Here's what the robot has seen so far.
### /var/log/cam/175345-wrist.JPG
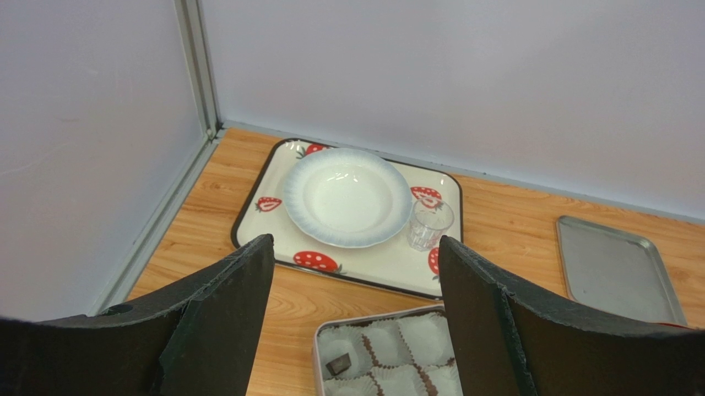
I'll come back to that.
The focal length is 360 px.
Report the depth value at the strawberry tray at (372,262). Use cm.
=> 54.5
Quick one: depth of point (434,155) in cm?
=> 71.6
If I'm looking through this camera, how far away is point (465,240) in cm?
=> 60.5
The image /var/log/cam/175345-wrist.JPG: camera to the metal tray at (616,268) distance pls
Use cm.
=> 61.3
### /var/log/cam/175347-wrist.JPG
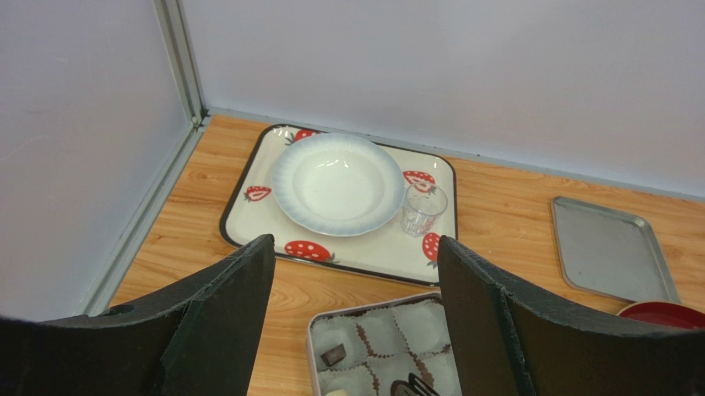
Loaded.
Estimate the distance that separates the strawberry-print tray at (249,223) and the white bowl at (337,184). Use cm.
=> 15.5
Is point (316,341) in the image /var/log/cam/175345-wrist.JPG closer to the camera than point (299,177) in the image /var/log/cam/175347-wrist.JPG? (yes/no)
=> yes
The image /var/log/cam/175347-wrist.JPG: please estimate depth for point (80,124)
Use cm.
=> 42.4
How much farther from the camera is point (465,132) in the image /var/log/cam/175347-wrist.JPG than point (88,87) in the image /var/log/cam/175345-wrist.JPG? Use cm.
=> 27.7
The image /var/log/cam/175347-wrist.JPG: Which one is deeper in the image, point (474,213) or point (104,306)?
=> point (474,213)
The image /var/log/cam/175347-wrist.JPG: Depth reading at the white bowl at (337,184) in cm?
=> 58.9
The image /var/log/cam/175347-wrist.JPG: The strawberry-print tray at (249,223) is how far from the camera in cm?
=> 53.3
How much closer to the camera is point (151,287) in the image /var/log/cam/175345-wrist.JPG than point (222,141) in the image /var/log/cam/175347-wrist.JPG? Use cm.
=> 16.2
